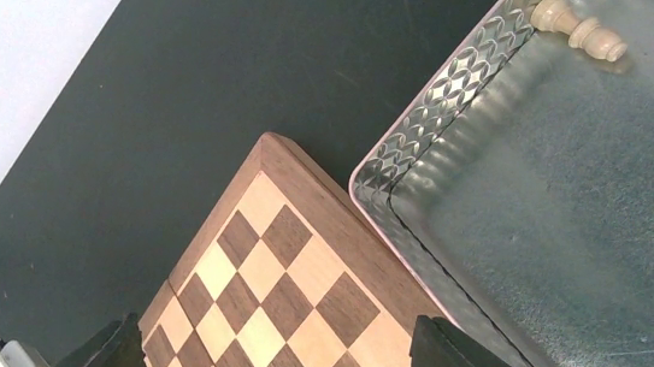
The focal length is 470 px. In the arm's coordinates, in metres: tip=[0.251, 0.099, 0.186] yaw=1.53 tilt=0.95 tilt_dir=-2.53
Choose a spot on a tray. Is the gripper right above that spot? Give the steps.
Tray: at (534, 181)
Where the gripper would land: (515, 319)
Gap right in the picture ≈ 0.016 m
Gap up in the picture ≈ 0.066 m
Picture right, in the arm's axes = (cos(yaw), sin(yaw)) = (cos(1.53), sin(1.53)) = (0.041, 0.999)
Picture up, in the arm's axes = (-sin(yaw), cos(yaw)) = (-0.999, 0.041)
Move = gap right × picture right + gap up × picture up = 0.016 × (0.041, 0.999) + 0.066 × (-0.999, 0.041) = (-0.065, 0.019) m
New position = tip + move = (0.251, 0.099) + (-0.065, 0.019) = (0.186, 0.118) m
Distance to move = √((-0.065)² + 0.019²) = 0.068 m
Lined up (within 0.02 m)? 0.068 ≥ 0.02, so no
